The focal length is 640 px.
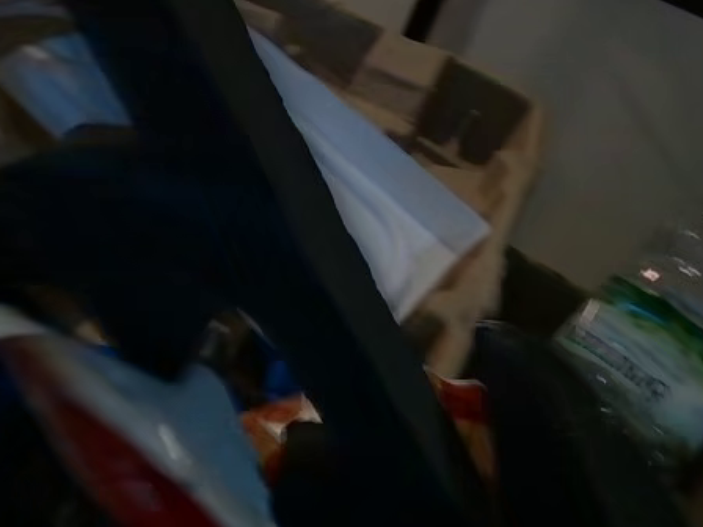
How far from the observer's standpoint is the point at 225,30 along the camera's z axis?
0.058 metres

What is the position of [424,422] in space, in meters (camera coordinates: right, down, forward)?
(0.008, 0.017, 0.067)

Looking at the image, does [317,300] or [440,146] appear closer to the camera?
[317,300]

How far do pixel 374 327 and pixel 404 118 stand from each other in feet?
0.932

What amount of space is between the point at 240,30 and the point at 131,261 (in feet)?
0.089

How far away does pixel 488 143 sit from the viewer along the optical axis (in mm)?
348

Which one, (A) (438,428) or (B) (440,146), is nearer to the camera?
(A) (438,428)

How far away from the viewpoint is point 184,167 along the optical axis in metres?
0.059

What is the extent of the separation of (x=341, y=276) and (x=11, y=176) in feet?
0.130

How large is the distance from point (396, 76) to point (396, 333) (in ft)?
0.948

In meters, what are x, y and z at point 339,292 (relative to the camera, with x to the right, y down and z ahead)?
(-0.001, 0.003, 0.061)

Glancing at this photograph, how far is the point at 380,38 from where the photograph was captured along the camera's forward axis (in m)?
0.337

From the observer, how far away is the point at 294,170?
6.1cm

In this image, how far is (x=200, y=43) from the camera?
5.5 cm

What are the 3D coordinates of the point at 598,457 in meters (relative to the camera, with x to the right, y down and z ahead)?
(0.025, 0.019, 0.065)

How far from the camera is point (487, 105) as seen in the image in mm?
343

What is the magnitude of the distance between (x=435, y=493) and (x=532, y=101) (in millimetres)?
312

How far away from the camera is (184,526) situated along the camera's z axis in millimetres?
68

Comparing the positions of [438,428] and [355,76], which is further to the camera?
[355,76]

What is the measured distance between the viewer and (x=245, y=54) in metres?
0.060
